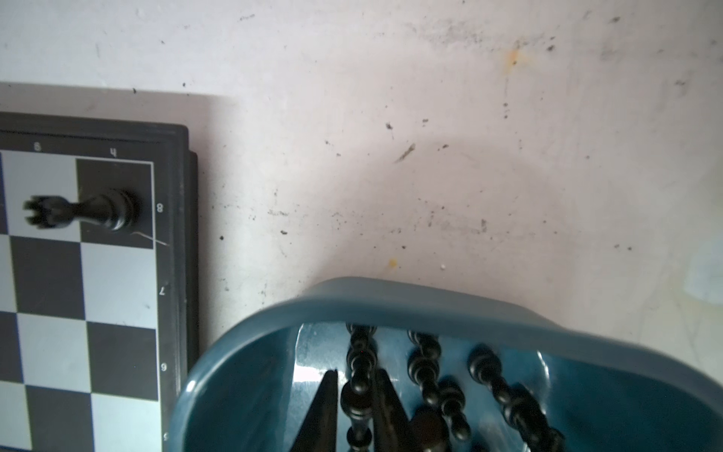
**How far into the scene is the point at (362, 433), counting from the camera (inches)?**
4.8 in.

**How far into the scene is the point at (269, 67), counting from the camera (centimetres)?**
The camera is 12.0 cm from the point at (269, 67).

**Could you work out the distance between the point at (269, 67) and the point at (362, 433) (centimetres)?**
That's roughly 16.9 cm.

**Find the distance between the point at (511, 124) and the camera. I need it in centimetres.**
Depth: 11.6 cm.

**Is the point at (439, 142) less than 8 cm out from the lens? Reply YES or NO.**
NO.

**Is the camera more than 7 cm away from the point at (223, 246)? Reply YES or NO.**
YES.

